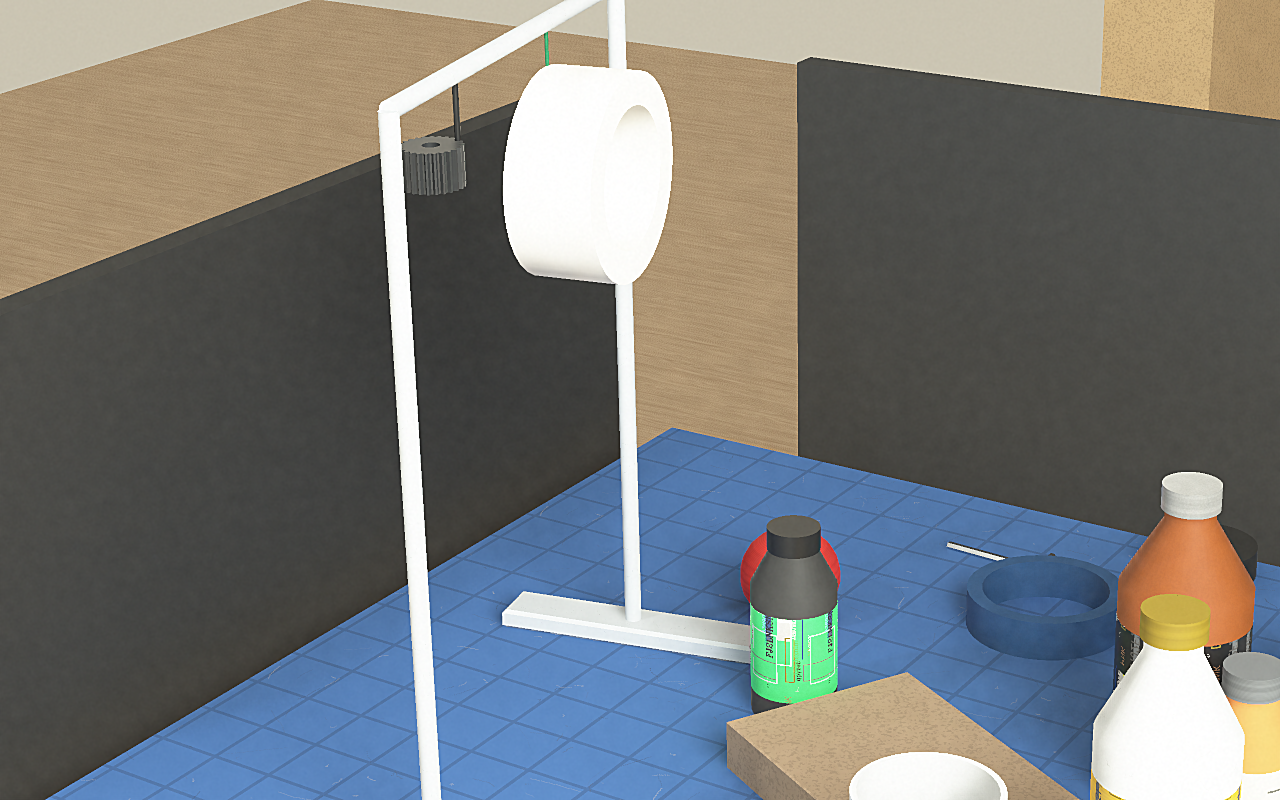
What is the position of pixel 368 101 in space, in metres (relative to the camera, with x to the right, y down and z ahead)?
(-0.682, -0.749, 6.429)

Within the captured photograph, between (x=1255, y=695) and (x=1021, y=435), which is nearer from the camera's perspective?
(x=1255, y=695)

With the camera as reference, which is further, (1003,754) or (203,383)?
(203,383)

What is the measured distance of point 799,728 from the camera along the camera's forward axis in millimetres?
1375

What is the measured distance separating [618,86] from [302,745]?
0.417 metres

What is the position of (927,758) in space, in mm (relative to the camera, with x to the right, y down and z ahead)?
(134, 168, 1198)

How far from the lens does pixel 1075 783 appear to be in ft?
4.499

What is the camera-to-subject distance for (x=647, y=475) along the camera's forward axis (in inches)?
69.83

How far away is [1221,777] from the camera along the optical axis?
1.116 meters

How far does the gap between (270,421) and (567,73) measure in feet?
1.148

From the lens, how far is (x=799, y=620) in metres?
1.412

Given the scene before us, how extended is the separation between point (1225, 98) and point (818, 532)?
2.090 meters

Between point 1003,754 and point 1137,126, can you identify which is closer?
point 1003,754

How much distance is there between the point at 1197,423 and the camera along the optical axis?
1837 millimetres

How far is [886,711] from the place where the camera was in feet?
4.562

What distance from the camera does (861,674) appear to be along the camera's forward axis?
149.3 cm

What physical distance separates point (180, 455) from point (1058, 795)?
21.23 inches

